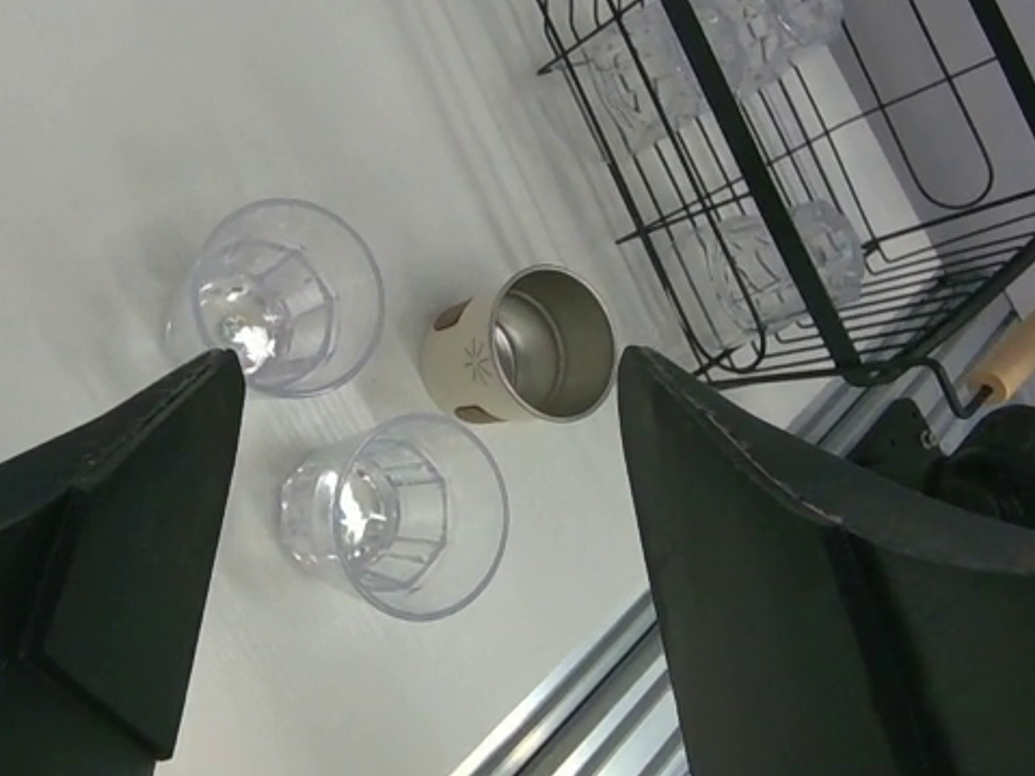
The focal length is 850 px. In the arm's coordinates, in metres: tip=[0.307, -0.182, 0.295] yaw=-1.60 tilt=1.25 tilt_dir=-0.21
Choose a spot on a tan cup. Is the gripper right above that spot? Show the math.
Tan cup: at (528, 349)
Going straight down, the gripper lands at: (143, 482)
Offset right in the picture ≈ 0.195 m
Offset up in the picture ≈ 0.078 m
Picture right, in the arm's axes = (cos(yaw), sin(yaw)) = (cos(-1.60), sin(-1.60)) = (-0.029, -1.000)
Picture up, in the arm's axes = (-sin(yaw), cos(yaw)) = (1.000, -0.029)
Move = offset right × picture right + offset up × picture up = 0.195 × (-0.029, -1.000) + 0.078 × (1.000, -0.029) = (0.072, -0.197) m
Goal = tip + move = (0.307, -0.182) + (0.072, -0.197) = (0.379, -0.379) m
Distance to move = √(0.072² + (-0.197)²) = 0.210 m
Lined up (within 0.02 m)? 0.210 ≥ 0.02, so no
